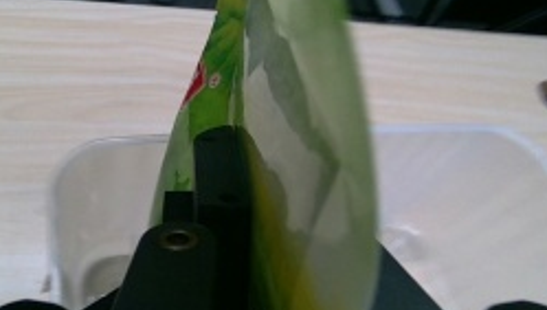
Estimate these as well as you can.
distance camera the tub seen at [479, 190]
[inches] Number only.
11.0

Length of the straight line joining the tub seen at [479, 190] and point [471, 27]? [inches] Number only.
59.8

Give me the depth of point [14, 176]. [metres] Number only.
0.253

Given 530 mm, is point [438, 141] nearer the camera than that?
Yes.

